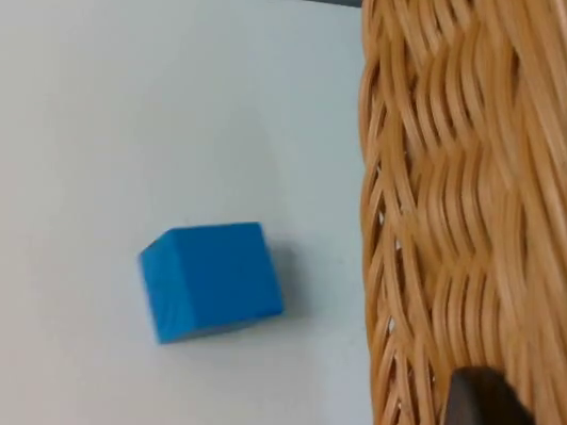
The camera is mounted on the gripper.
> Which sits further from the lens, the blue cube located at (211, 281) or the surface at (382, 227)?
The blue cube located at (211, 281), I'd say.
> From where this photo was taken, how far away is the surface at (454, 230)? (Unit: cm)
Approximately 12.1 centimetres.
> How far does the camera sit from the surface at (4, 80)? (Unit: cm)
Somewhere near 35.9 centimetres.
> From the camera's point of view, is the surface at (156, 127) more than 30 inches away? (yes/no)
No
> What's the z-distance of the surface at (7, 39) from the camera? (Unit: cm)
Close to 36.9 centimetres.
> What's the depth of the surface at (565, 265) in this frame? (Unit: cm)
Estimated at 10.3 centimetres.
